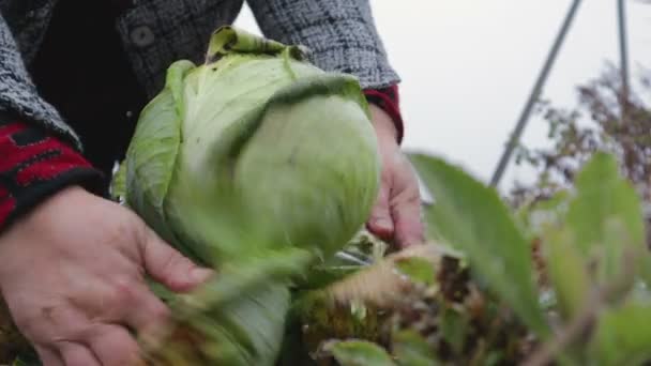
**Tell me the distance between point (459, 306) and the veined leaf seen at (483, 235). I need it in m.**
I get 0.075 metres.

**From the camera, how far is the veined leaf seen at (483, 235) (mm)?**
Depth: 849 millimetres.

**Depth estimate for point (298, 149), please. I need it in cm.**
Roughly 123.8 centimetres.

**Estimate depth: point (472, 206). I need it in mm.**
Estimated at 849 millimetres.

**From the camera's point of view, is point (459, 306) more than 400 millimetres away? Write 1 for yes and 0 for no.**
1

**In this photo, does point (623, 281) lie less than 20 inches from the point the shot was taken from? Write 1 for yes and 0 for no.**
0

